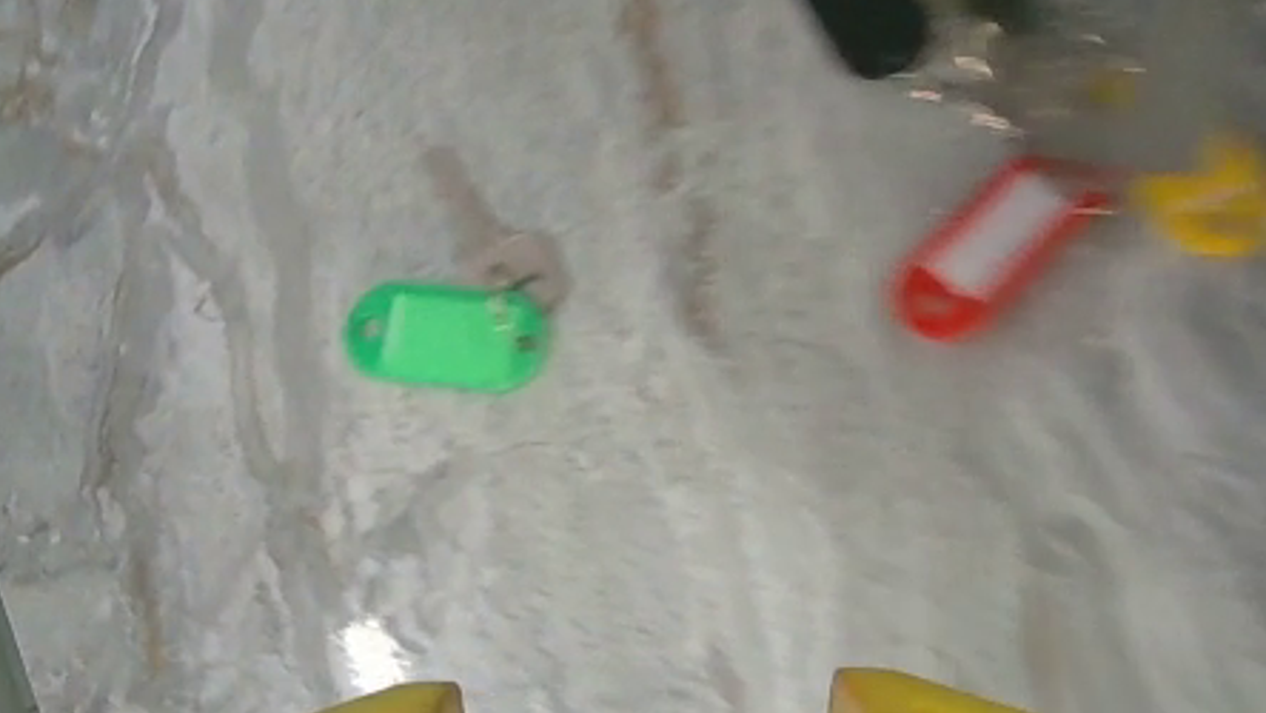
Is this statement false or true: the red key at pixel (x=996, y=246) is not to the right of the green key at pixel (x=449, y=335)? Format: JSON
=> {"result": "false"}
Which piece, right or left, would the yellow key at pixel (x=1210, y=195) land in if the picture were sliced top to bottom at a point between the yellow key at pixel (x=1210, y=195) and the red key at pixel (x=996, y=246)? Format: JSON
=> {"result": "right"}
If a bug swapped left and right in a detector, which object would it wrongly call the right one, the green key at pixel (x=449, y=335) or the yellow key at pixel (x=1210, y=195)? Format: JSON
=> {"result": "the green key"}
